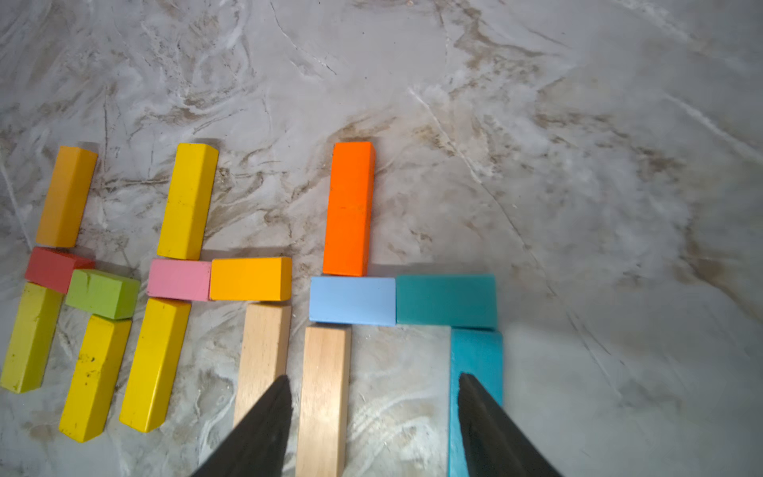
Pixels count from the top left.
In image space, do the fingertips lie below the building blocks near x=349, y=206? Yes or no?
yes
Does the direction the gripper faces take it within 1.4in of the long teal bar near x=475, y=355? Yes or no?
no
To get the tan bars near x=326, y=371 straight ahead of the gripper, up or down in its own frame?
down
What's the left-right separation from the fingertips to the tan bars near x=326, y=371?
left by 1.3in
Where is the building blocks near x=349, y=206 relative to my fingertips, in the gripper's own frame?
left by 0.8in, up by 0.9in and forward by 4.4in
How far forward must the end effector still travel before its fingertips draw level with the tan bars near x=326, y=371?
2.3in
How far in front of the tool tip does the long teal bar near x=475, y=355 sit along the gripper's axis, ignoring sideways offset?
1.9in
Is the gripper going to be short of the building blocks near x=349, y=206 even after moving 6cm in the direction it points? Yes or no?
yes
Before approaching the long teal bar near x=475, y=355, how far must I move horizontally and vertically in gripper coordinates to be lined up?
right by 2.2in and down by 1.6in
